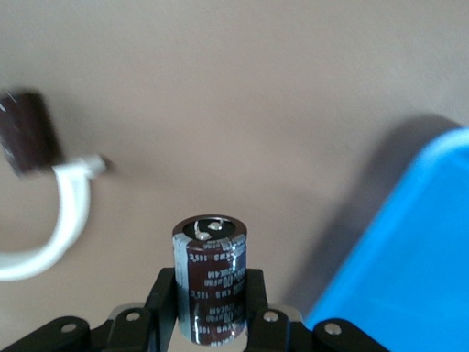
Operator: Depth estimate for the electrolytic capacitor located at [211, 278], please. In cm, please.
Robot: ~13.7 centimeters
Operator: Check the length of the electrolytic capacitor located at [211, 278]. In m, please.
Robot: ~0.054 meters
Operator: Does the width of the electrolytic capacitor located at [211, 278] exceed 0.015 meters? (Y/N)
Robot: Y
